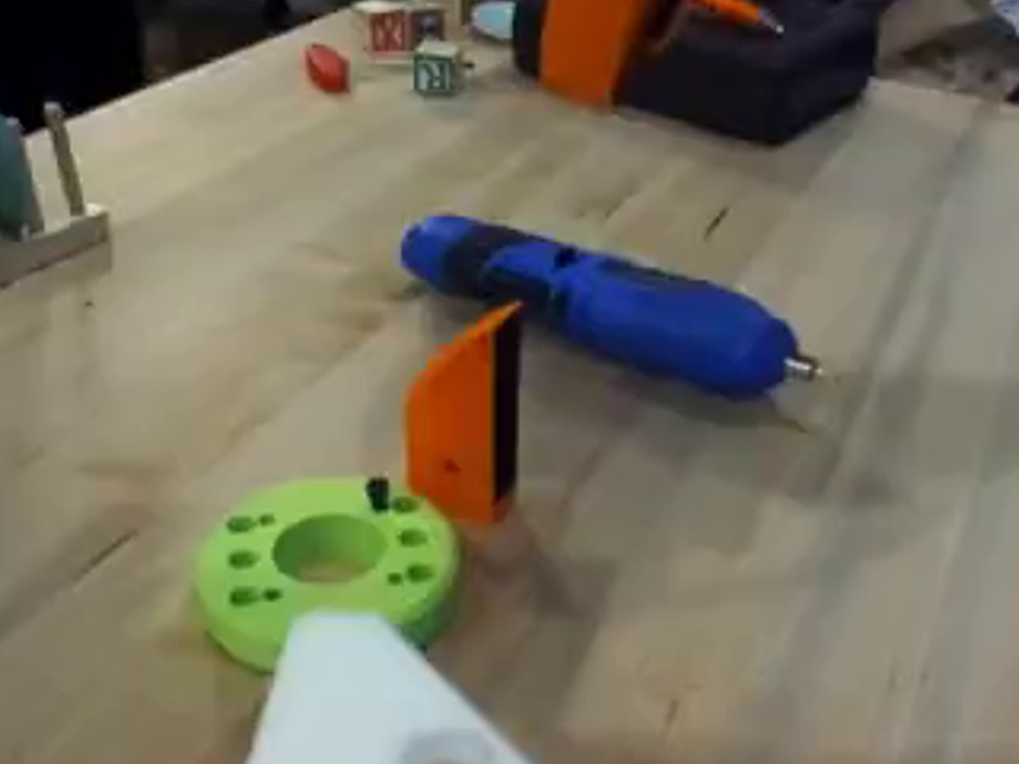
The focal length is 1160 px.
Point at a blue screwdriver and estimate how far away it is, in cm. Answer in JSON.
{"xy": [657, 319], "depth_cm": 51.8}
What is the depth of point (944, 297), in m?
0.63
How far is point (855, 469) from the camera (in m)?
0.49
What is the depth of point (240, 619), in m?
0.37
